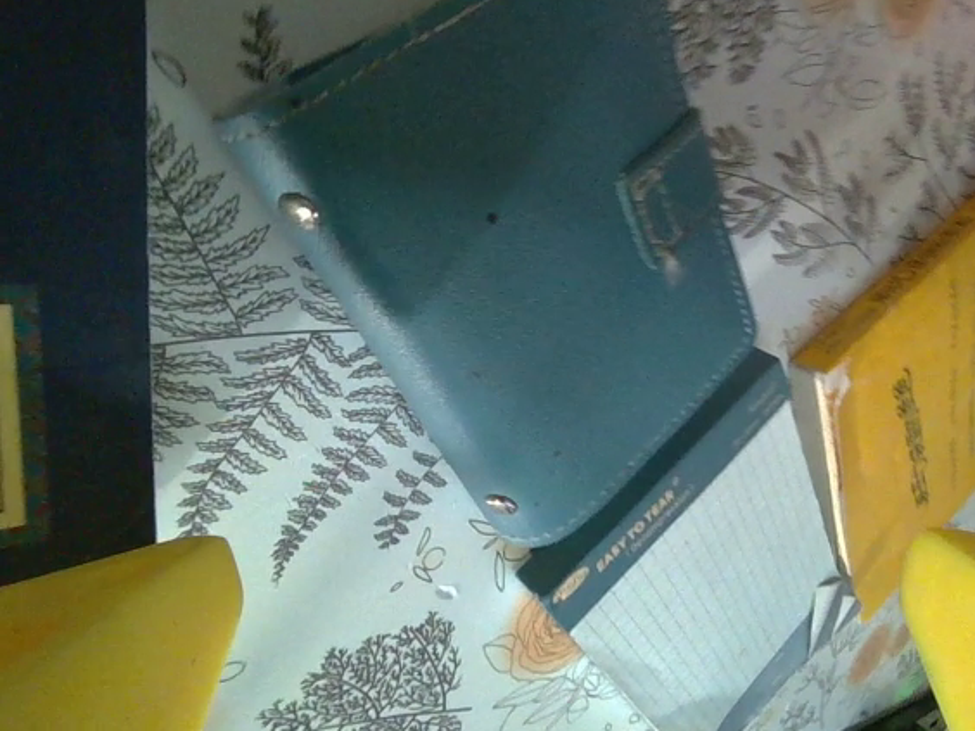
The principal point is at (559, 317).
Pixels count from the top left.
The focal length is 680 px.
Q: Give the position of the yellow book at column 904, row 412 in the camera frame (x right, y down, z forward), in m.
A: (0.128, 0.035, 0.247)
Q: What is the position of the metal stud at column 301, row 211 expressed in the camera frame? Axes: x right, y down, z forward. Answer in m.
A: (-0.037, -0.015, 0.096)
